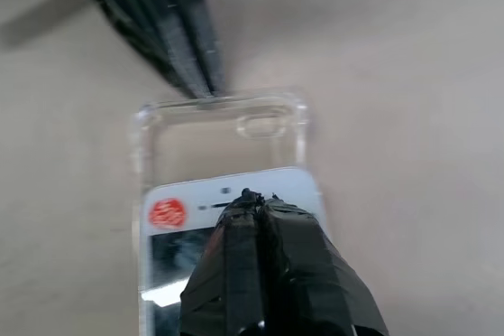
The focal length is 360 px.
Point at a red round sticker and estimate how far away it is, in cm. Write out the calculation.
Position in the image: (168, 211)
Edge pixels: (149, 213), (186, 213)
Size in the image = 186 − 149 = 37 px
True size ≈ 1.1 cm
Depth = focal length × true size ÷ size in the image = 360 × 1.1 ÷ 37 = 10.7 cm
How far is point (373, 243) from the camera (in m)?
0.103
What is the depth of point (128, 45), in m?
0.125
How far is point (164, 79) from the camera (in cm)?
12.2
